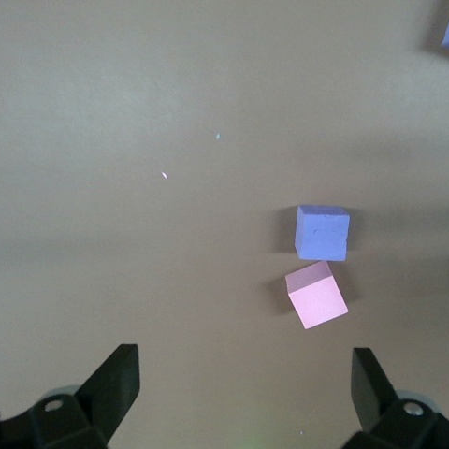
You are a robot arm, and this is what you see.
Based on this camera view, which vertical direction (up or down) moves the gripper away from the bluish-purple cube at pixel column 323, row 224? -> down
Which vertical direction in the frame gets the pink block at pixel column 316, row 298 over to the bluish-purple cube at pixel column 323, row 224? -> up
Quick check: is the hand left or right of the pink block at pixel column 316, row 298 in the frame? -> left
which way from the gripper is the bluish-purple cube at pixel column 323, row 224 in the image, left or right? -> right
